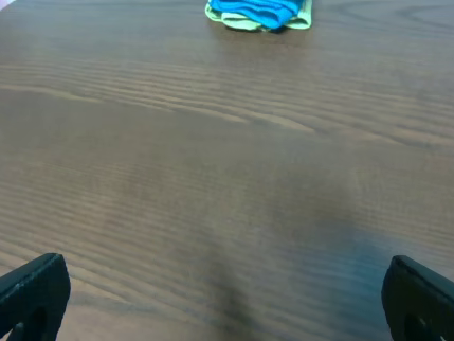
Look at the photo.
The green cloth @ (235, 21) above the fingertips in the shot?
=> Yes.
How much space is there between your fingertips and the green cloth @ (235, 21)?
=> The fingertips are 39.5 centimeters from the green cloth.
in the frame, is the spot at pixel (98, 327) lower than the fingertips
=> Yes.
